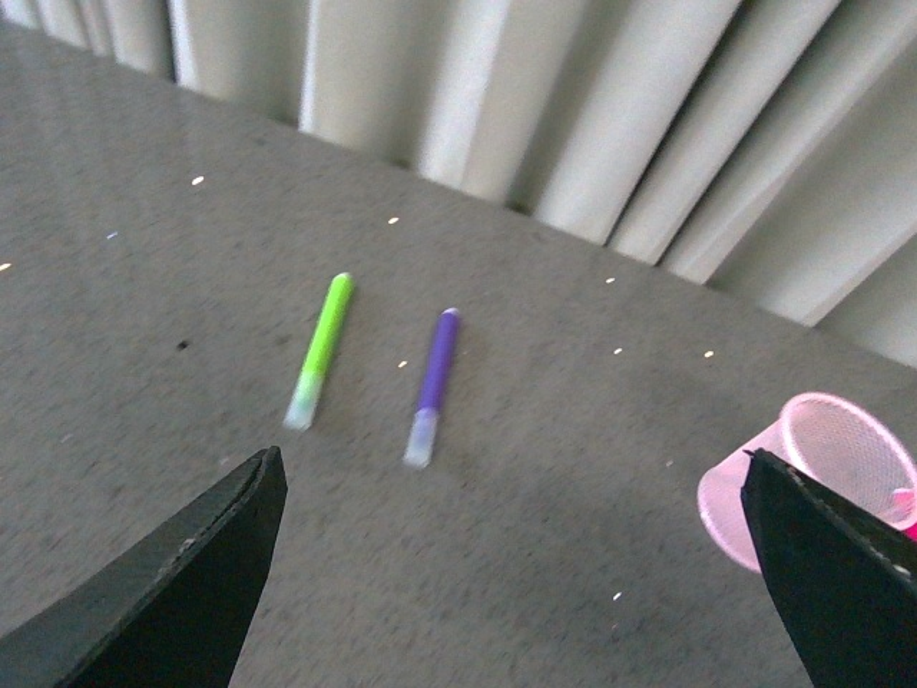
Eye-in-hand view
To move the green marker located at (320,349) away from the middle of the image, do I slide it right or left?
left

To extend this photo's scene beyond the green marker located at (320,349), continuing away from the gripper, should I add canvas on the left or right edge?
left

